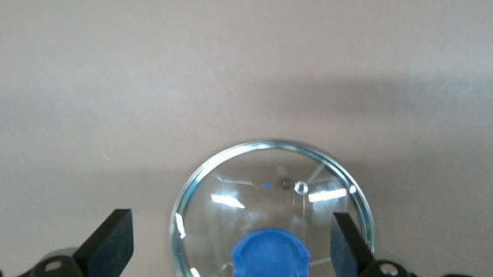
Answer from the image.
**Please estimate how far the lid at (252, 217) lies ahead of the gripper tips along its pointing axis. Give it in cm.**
11.7 centimetres ahead.

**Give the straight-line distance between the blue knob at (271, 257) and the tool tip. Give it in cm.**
8.3 centimetres in a straight line.

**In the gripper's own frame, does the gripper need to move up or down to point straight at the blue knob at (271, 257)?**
It's down.

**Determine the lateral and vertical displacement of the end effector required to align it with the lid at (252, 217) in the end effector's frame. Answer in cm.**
Move the gripper 0.9 centimetres to the right and 4.4 centimetres down.

